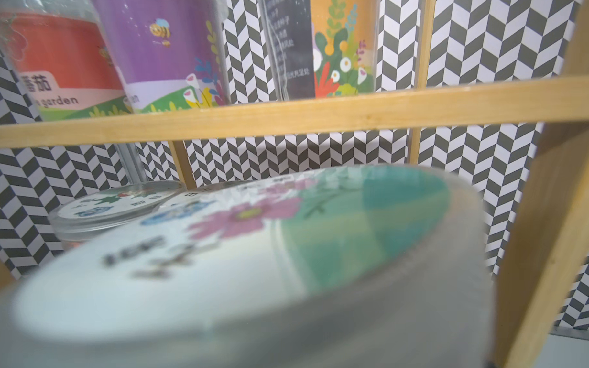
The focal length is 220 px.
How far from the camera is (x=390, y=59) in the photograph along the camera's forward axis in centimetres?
35.9

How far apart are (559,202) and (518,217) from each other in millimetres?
18

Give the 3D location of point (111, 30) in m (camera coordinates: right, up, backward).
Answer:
(-0.079, 0.062, -0.104)

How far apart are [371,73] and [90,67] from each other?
0.169 metres

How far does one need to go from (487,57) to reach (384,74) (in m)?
0.145

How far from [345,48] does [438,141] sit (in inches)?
15.05

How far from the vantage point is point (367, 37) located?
0.315ft

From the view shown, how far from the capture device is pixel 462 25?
0.312 meters

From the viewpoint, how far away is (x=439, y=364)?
0.057 metres

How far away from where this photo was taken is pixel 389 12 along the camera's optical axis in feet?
1.108

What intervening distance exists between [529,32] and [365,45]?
374 mm

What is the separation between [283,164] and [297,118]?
1.429 feet

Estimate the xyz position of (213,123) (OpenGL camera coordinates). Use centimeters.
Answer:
(-2.7, 1.9, -7.6)

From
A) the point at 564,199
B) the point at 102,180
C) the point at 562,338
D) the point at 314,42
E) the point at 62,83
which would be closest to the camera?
the point at 564,199

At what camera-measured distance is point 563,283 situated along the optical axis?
0.061m

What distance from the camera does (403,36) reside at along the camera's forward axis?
342mm

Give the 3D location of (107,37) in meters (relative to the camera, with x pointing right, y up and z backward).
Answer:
(-0.084, 0.061, -0.108)

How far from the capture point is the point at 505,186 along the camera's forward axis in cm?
36.7

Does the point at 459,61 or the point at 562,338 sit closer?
the point at 459,61

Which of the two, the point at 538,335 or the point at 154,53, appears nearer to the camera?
the point at 538,335

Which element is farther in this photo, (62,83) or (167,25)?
(62,83)

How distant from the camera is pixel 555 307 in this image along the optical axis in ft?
0.212

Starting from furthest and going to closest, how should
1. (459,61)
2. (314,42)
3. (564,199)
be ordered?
1. (459,61)
2. (314,42)
3. (564,199)
